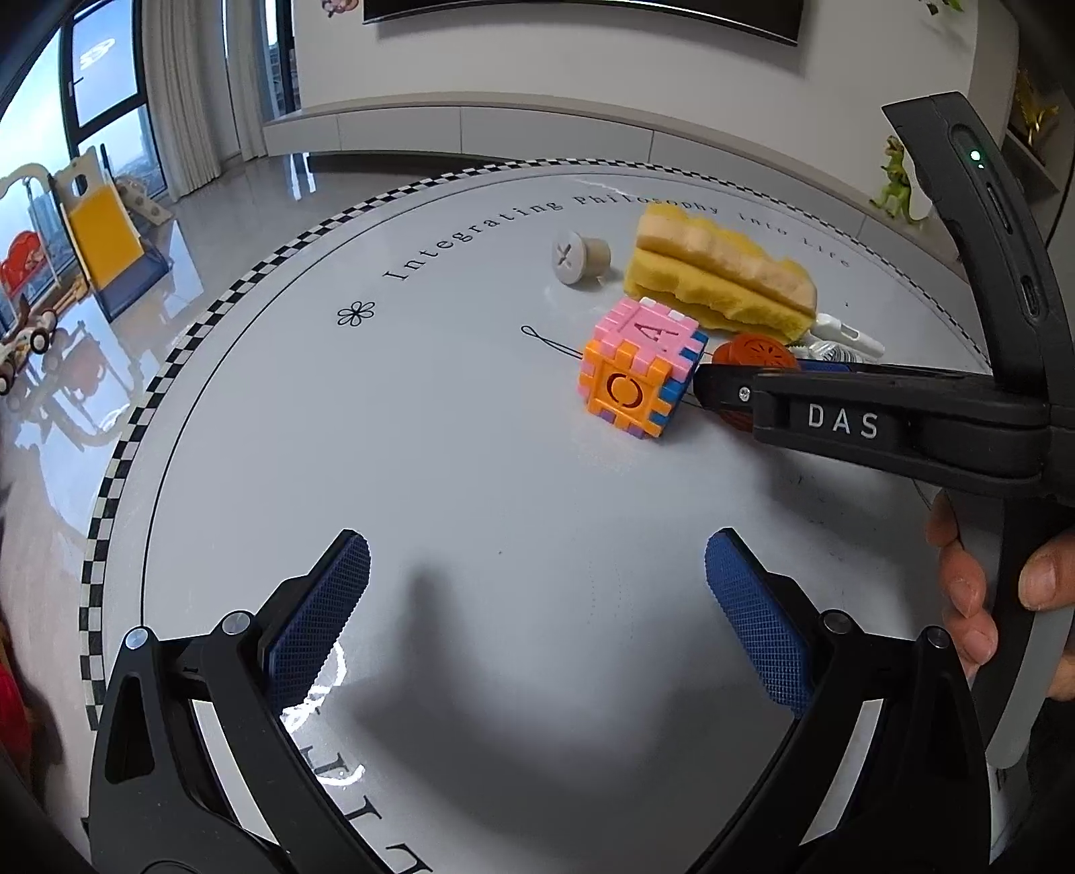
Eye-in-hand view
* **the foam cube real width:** 40 millimetres.
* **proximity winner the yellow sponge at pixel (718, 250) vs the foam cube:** The foam cube.
